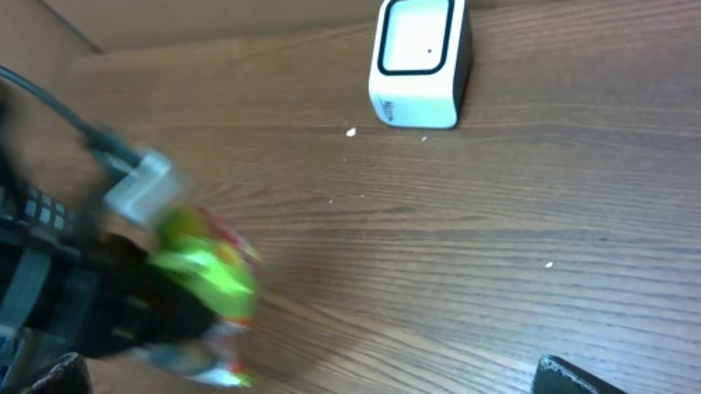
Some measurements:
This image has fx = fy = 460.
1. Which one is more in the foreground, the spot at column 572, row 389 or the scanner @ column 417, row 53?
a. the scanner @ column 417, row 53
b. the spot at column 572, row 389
b. the spot at column 572, row 389
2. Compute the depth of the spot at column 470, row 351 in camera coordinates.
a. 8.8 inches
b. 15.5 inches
b. 15.5 inches
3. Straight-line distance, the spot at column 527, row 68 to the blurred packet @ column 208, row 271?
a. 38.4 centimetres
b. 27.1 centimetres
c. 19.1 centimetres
a. 38.4 centimetres
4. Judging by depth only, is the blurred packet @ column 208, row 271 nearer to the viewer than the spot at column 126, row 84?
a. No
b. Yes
b. Yes
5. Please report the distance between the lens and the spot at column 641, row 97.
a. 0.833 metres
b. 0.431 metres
b. 0.431 metres
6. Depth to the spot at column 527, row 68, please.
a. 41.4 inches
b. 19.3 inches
b. 19.3 inches
